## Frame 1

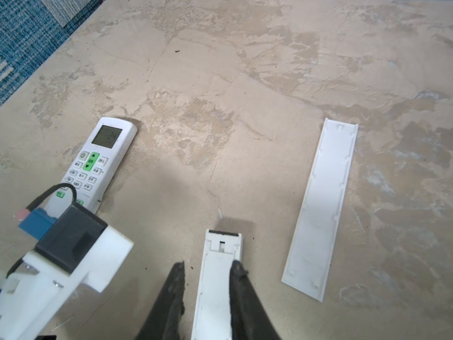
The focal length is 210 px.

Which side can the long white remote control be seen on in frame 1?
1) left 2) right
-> 1) left
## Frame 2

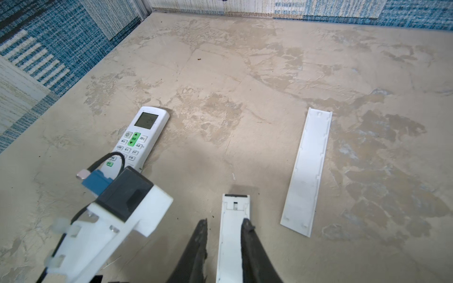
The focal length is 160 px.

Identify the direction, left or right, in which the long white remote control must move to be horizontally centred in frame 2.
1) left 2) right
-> 2) right
